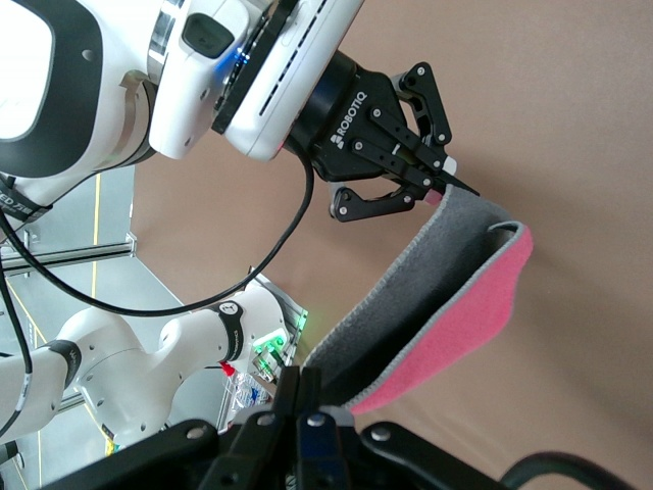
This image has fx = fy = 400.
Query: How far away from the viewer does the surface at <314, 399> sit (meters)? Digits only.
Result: 0.133
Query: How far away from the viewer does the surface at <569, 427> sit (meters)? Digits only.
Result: 0.546
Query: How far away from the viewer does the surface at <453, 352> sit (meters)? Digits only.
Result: 0.199
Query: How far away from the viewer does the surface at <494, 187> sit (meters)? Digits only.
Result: 0.566
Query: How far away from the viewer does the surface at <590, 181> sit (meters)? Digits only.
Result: 0.490
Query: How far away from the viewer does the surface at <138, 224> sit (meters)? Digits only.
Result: 1.302
